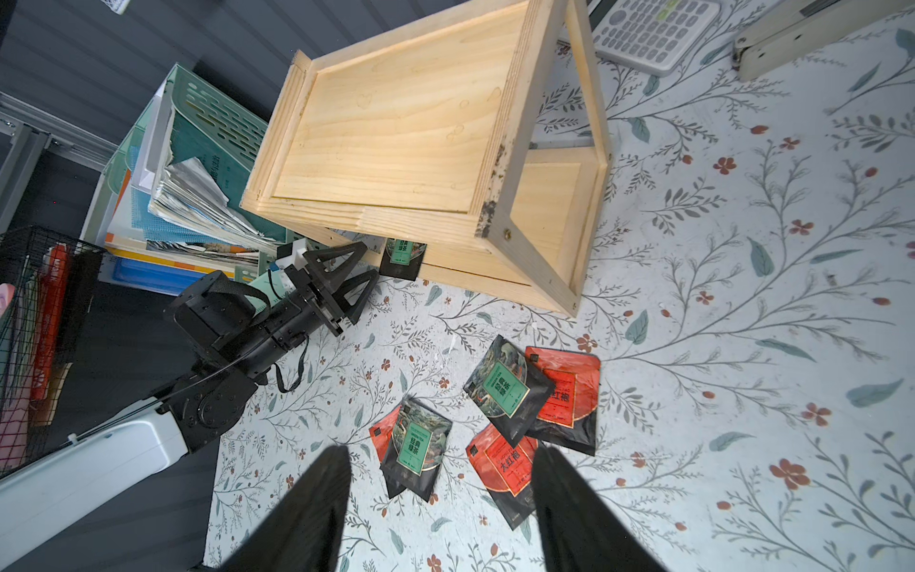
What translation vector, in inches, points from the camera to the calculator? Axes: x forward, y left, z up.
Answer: (14.9, -9.4, 10.7)
